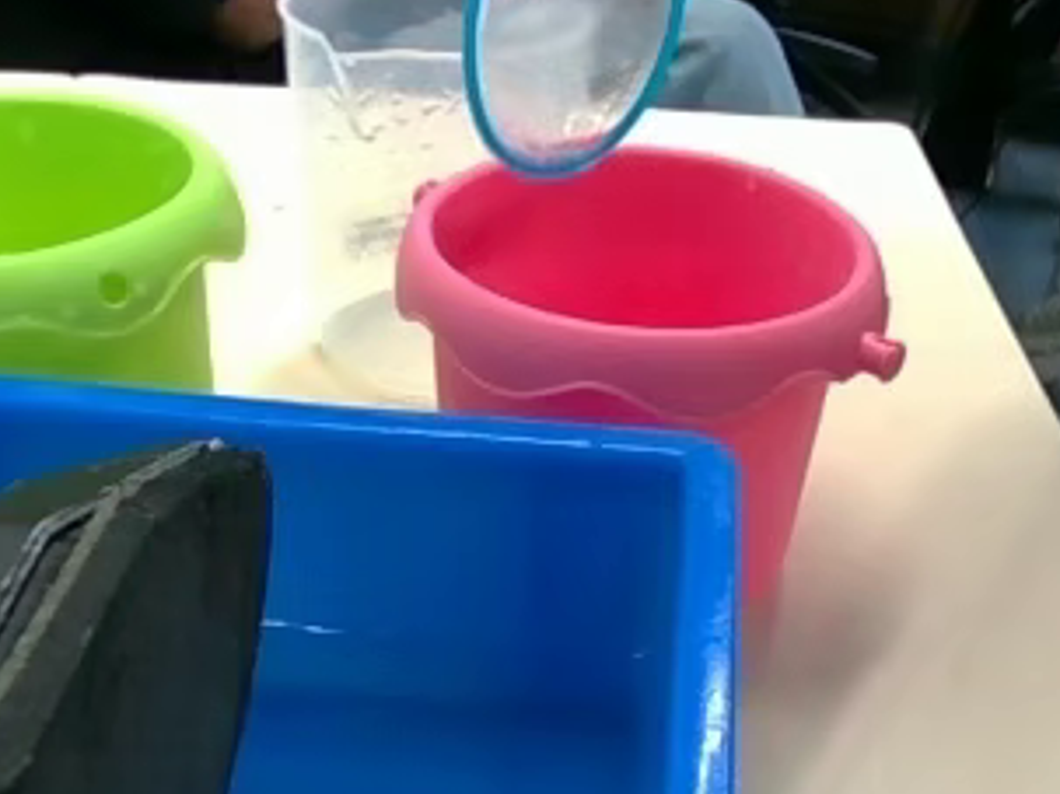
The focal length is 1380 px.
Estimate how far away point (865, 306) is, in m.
0.32
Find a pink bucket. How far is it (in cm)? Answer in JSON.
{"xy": [662, 292], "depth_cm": 39.9}
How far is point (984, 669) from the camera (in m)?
0.37
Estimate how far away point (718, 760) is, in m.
0.22
